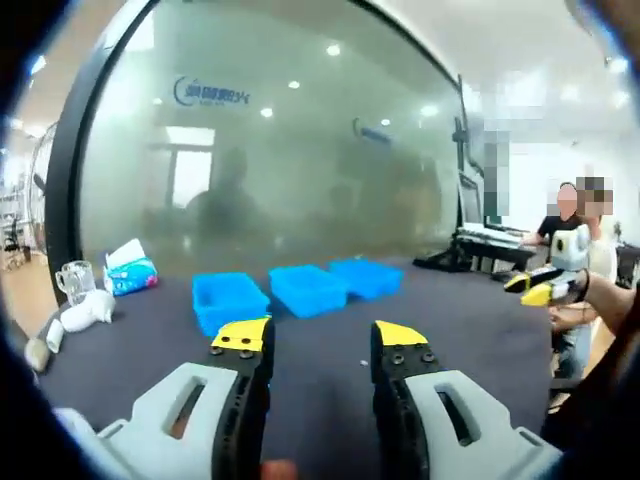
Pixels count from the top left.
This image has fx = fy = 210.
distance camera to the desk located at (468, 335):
10.7 inches
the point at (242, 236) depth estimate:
22.3 inches
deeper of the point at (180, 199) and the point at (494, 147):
the point at (494, 147)
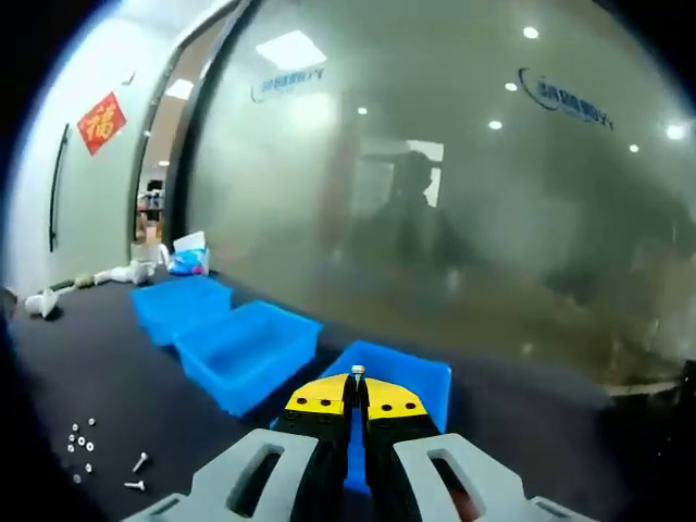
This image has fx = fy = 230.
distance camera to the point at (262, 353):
11.1 inches
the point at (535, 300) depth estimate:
12.0 inches
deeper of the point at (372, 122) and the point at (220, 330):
the point at (372, 122)
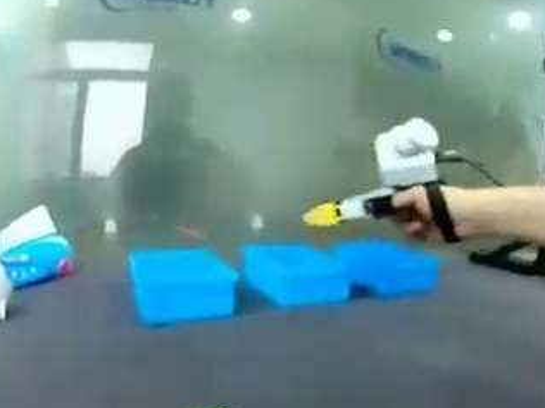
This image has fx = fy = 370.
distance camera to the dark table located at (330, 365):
11.9 inches
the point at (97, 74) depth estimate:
23.2 inches
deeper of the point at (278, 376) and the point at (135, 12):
the point at (135, 12)
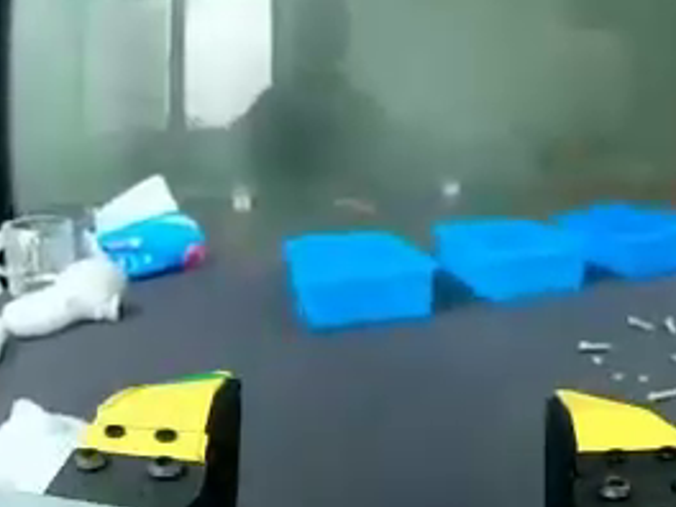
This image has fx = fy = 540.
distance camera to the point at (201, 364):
16.1 inches
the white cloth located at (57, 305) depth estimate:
18.0 inches
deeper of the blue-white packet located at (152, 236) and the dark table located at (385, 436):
the blue-white packet
